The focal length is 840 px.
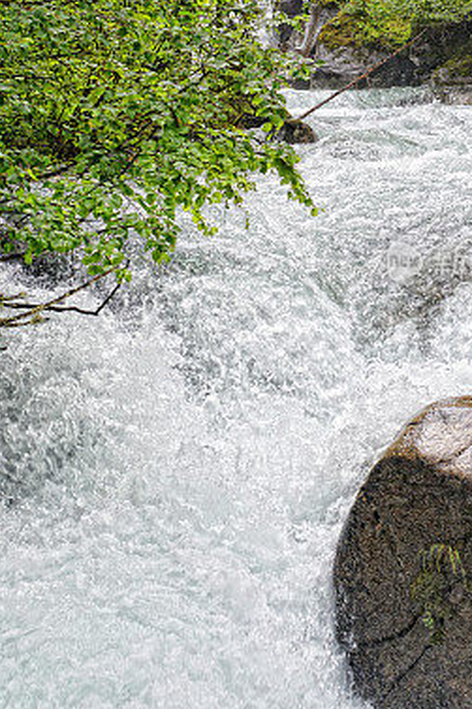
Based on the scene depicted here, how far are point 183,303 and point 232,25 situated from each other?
11.2 ft

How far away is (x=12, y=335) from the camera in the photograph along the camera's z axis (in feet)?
22.3

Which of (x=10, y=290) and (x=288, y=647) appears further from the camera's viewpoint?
(x=10, y=290)

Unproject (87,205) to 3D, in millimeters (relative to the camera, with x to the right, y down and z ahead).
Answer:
(-659, -661, 3633)

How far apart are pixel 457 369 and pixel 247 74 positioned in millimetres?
4160

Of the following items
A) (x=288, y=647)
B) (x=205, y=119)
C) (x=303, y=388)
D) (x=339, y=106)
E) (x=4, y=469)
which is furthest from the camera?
(x=339, y=106)

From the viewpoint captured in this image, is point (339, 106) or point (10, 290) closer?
point (10, 290)

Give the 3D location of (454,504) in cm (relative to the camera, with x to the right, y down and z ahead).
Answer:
(112, 76, 454)

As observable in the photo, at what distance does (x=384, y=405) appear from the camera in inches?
274

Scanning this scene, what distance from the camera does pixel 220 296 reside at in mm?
7861

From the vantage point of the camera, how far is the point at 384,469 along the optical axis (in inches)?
188

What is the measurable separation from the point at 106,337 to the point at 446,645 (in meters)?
3.82

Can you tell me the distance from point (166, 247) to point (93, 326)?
3348 millimetres

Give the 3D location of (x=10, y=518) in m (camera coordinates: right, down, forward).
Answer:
(-1.56, 1.11, 5.86)

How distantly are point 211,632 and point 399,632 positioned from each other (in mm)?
1081

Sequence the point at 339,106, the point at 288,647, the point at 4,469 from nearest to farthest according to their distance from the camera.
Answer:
the point at 288,647 < the point at 4,469 < the point at 339,106

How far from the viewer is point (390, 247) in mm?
8556

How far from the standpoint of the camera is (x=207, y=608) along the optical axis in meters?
5.24

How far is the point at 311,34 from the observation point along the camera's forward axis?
55.9 ft

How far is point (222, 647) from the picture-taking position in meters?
5.02

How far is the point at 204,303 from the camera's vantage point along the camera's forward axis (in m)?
7.74

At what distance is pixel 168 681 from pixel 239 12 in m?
3.82
